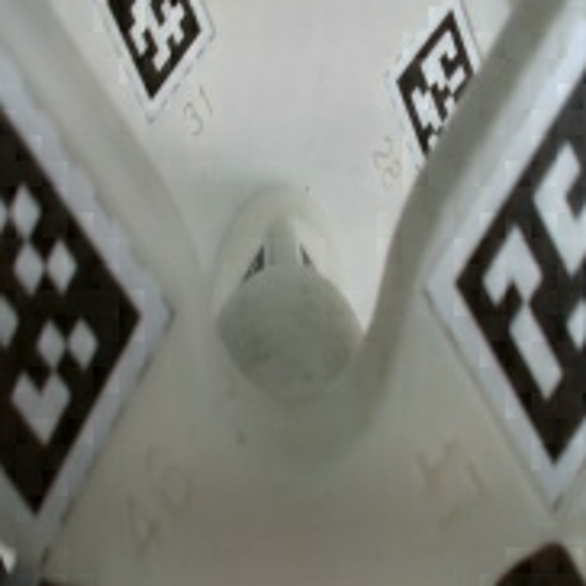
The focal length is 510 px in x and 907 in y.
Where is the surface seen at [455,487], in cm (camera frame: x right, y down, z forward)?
(2.0, 1.4, 6.4)

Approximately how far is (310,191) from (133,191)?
0.112 m

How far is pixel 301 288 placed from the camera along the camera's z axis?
10.1cm

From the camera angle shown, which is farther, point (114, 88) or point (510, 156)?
point (114, 88)

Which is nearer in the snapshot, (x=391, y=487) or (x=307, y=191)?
(x=391, y=487)

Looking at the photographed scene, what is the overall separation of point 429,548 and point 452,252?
22 millimetres

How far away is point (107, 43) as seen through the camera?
0.510ft

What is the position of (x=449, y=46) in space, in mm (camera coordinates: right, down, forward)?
(49, -43, 162)

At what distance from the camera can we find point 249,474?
2.45 inches

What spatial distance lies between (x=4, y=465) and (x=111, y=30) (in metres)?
0.113

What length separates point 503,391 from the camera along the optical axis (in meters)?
0.062

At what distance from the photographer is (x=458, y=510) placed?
0.212 feet

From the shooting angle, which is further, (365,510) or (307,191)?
(307,191)

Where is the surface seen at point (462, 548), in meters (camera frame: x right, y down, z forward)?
(0.022, 0.018, 0.065)

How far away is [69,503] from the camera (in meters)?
0.061

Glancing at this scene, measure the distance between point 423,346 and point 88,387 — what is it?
40 mm

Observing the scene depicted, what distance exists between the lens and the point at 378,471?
0.063m

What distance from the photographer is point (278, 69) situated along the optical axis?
0.160 meters

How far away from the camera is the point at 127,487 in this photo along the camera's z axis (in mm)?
62
